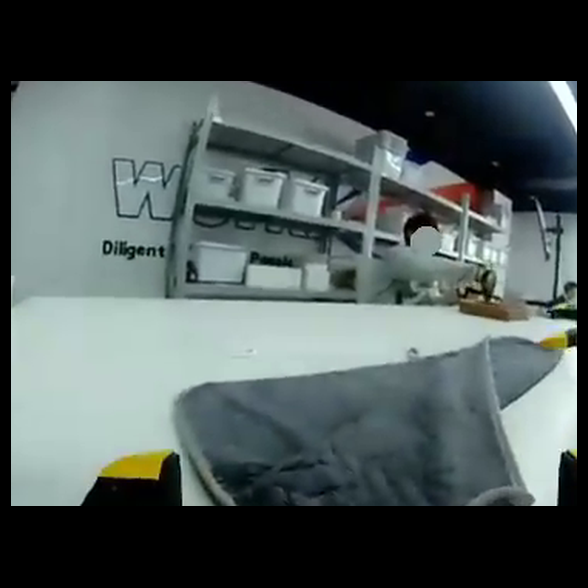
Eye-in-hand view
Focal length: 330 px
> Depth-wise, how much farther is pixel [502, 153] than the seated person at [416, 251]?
1.69 m
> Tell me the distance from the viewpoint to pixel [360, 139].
3.05 m
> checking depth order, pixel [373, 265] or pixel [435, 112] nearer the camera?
pixel [373, 265]
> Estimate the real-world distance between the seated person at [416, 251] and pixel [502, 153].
3.14 m
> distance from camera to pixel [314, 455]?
0.19 m
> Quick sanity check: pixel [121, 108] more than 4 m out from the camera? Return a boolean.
false
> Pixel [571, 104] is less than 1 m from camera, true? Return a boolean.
false
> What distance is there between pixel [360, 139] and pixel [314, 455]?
3.38 m
